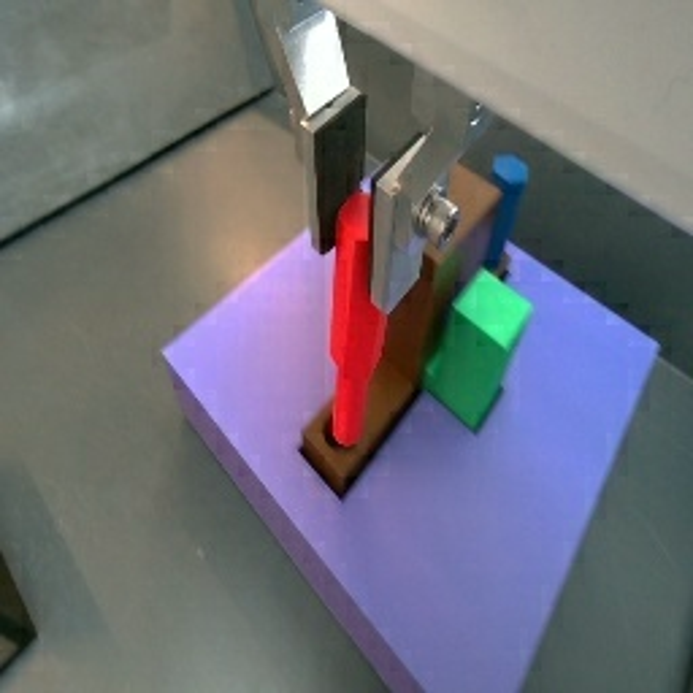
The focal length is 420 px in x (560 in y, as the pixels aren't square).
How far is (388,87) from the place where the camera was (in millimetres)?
436

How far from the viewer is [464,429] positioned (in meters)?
0.241

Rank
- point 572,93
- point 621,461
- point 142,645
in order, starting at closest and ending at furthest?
point 572,93, point 142,645, point 621,461

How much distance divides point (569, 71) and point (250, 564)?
247 millimetres

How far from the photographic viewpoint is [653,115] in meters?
0.056

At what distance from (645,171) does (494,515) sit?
183mm

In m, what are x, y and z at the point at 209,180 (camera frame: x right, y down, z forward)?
(-0.135, -0.130, 0.439)

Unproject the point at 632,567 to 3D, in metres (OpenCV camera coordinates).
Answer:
(0.182, 0.103, 0.260)

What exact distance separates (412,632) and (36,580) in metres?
0.217

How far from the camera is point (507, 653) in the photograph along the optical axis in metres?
0.186

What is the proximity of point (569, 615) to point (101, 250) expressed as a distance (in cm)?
41.9

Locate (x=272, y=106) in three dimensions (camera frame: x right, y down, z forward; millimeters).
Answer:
(-82, -220, 516)

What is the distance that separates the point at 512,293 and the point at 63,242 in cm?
38.5

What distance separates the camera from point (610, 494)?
28.3cm

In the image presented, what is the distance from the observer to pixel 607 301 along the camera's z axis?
1.186 ft

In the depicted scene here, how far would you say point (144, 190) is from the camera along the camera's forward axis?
42.7cm

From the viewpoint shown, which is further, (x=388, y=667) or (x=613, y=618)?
(x=613, y=618)

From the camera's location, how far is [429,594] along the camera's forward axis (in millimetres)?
197

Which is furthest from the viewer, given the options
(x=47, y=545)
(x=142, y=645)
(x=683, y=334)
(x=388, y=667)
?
(x=683, y=334)

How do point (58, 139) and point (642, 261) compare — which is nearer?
point (642, 261)

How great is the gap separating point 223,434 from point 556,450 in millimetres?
188

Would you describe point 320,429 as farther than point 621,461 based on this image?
No

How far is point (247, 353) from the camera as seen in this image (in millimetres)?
263
